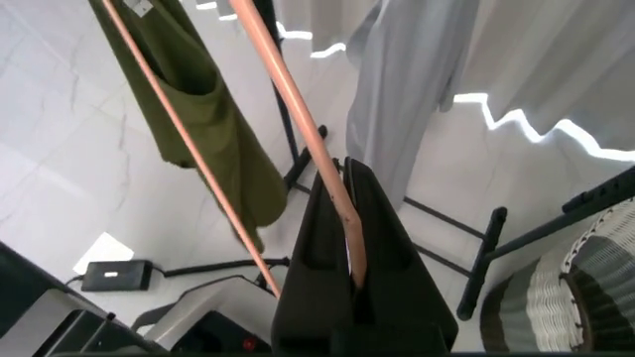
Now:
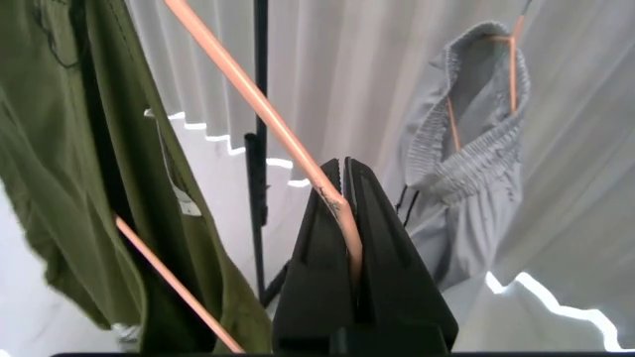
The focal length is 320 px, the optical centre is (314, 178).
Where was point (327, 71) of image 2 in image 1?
out of view
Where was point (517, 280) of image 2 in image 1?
[557, 127]
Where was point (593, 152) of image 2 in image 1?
out of view
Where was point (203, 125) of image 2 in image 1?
[216, 3]
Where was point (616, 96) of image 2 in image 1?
out of view
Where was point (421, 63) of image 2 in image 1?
out of view
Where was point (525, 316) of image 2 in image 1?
[561, 162]
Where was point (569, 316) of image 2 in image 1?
[610, 159]
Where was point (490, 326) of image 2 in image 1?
[522, 173]
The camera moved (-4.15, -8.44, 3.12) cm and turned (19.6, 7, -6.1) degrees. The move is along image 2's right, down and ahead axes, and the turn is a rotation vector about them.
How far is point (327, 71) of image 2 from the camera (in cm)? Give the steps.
In image 1: out of view, so can't triangulate
Depth ≈ 116.4 cm
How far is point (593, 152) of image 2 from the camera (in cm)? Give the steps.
In image 1: out of view, so can't triangulate
Depth ≈ 87.1 cm
